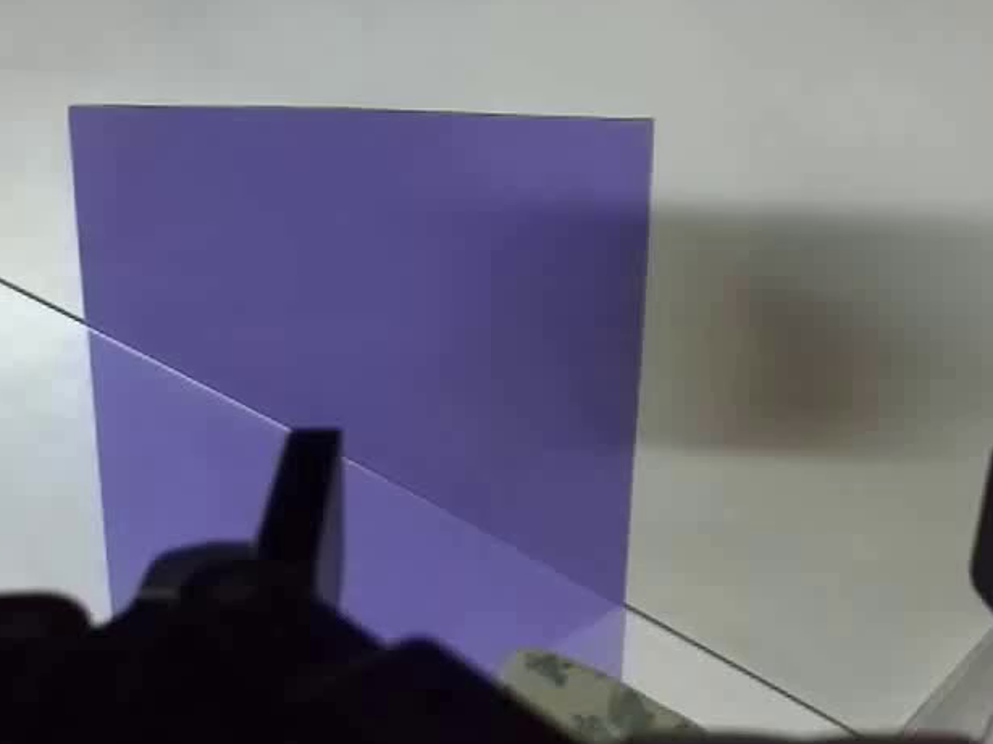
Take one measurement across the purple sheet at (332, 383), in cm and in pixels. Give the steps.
Actual size ≈ 26.3 cm
Endpoints: (95, 374), (637, 395)
Size in pixels = √((637 - 95)² + (395 - 374)²) = 542 px
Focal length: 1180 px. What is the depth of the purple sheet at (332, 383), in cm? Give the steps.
Distance = focal length · actual size / size in pixels = 1180 · 26.3 / 542 = 57.3 cm
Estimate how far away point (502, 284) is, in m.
0.557
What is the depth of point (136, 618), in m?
0.118
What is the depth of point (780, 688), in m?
0.619
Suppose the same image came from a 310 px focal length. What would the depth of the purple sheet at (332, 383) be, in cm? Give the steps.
Distance = focal length · actual size / size in pixels = 310 · 26.3 / 542 = 15.0 cm
